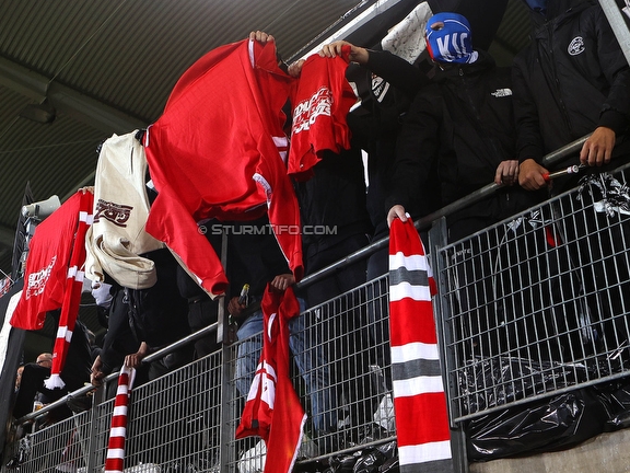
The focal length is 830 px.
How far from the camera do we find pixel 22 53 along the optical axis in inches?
320

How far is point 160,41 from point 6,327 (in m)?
3.47

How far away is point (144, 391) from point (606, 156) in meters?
2.68

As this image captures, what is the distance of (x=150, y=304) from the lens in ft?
15.7

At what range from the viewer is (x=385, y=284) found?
3.20 metres

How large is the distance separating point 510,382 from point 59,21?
21.1ft

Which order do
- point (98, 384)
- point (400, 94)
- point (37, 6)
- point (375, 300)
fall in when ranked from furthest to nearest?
point (37, 6) > point (98, 384) > point (400, 94) > point (375, 300)

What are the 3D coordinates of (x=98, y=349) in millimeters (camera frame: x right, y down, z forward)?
(-1433, 751, 5443)

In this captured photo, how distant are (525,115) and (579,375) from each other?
1121mm

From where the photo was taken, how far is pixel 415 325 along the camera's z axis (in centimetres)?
278

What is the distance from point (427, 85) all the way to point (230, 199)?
1.01m

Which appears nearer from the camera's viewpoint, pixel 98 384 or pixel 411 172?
pixel 411 172

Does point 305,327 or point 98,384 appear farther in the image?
point 98,384

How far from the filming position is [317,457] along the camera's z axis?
3112 millimetres

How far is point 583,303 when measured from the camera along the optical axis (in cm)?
254

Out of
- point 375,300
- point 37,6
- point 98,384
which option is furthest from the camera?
point 37,6

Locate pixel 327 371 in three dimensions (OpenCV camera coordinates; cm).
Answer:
(5, 53, 327)

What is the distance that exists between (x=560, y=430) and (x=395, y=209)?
0.99 m

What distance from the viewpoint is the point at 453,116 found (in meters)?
3.46

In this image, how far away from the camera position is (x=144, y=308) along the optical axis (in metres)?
4.77

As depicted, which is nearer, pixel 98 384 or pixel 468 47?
pixel 468 47

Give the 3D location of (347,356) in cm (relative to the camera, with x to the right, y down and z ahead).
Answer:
(12, 46, 320)

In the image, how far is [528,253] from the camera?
2.79 meters
